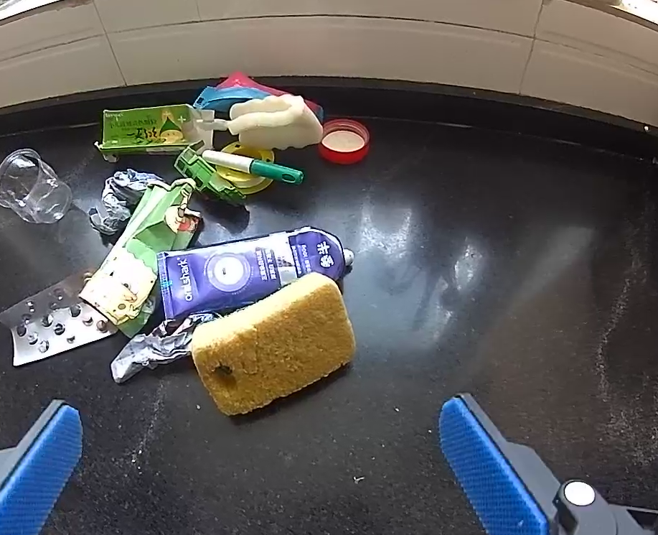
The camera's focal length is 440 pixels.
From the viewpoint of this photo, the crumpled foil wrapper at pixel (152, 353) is 31 cm away.
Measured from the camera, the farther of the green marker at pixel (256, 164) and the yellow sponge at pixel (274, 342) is the green marker.
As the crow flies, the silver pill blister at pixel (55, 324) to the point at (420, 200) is 35 cm.
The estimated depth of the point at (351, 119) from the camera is 46 cm.
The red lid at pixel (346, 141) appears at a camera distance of 43 cm.
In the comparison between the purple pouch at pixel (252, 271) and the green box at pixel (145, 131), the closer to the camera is the purple pouch.
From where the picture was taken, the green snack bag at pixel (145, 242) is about 32 cm away.
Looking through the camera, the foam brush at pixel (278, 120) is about 36 cm away.
